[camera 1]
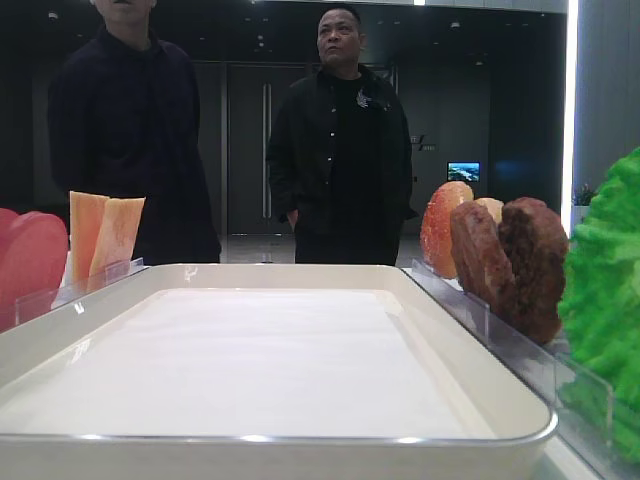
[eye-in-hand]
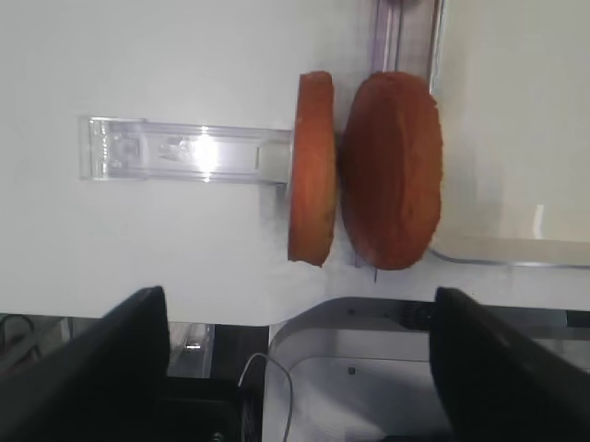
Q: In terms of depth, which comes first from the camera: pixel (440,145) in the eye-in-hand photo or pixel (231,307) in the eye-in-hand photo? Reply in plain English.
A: Should be pixel (440,145) in the eye-in-hand photo.
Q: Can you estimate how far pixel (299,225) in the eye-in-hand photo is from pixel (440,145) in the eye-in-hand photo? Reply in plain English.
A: Roughly 64 mm in a straight line.
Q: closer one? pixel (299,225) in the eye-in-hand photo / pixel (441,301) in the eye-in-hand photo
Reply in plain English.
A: Pixel (441,301) in the eye-in-hand photo is the nearer one.
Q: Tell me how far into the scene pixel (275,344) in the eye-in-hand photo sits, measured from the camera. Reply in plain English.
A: I'd say 579 mm.
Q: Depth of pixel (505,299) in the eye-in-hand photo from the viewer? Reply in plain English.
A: It's about 294 mm away.
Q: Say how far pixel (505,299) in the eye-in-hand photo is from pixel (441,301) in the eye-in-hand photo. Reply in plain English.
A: Roughly 213 mm in a straight line.
